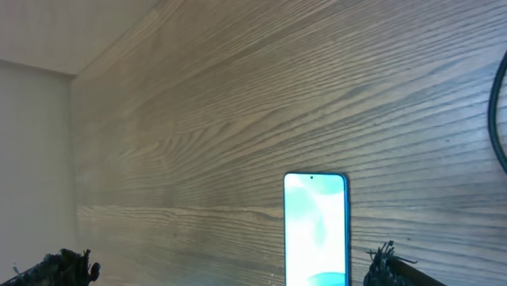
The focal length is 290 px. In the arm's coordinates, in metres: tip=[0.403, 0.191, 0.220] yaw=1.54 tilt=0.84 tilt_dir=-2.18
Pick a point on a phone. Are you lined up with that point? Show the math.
Phone: at (317, 221)
Spot straight below the gripper: (403, 197)
Gap right in the picture ≈ -0.081 m
Gap up in the picture ≈ -0.033 m
Picture right, in the arm's axes = (cos(yaw), sin(yaw)) = (cos(1.54), sin(1.54)) = (0.031, 1.000)
Picture up, in the arm's axes = (-sin(yaw), cos(yaw)) = (-1.000, 0.031)
Move = gap right * picture right + gap up * picture up = -0.081 * (0.031, 1.000) + (-0.033) * (-1.000, 0.031) = (0.030, -0.082) m
Target = tip + move = (0.403, 0.191) + (0.030, -0.082) = (0.433, 0.109) m
Length of the move = sqrt(0.030^2 + (-0.082)^2) = 0.087 m
Lined up (within 0.02 m)? 0.087 >= 0.02, so no
